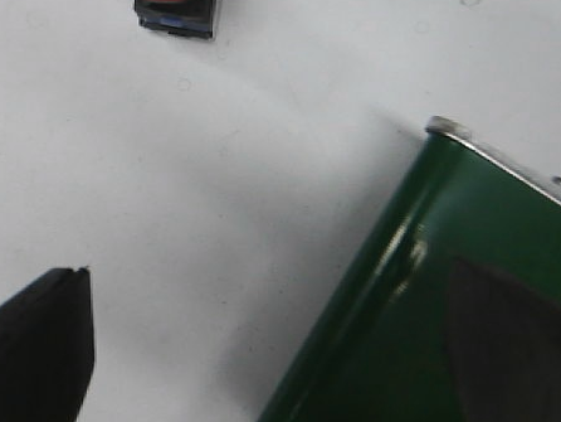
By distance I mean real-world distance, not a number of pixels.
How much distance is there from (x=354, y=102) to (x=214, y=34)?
6.6 centimetres

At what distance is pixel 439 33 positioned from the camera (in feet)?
0.862

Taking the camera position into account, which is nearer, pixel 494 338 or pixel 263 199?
pixel 494 338

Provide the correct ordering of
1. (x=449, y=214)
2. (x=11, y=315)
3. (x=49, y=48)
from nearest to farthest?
(x=11, y=315) → (x=449, y=214) → (x=49, y=48)

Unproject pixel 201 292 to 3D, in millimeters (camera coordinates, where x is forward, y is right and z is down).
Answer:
(268, -34, 35)

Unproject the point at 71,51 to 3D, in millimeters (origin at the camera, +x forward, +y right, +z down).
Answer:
(257, -89, -68)

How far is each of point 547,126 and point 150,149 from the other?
17.1 centimetres

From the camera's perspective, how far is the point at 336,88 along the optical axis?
0.263 meters

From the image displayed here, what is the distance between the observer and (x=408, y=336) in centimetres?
20.1

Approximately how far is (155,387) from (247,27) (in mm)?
159

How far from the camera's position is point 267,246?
26.8cm

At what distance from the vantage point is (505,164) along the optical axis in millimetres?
197

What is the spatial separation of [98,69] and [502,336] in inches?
8.26

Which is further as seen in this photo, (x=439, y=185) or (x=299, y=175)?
(x=299, y=175)

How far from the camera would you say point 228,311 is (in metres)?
0.269

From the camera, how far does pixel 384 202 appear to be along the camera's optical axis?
0.879ft

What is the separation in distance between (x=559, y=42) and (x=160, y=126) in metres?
0.175

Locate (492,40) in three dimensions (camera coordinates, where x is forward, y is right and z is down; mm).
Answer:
(264, 91, -73)

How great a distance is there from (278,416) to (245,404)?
2.74 inches

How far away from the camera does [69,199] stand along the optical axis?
26.2 cm

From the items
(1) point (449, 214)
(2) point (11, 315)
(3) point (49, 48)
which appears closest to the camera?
(2) point (11, 315)

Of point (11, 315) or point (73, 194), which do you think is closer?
point (11, 315)

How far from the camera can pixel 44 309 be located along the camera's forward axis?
0.314ft
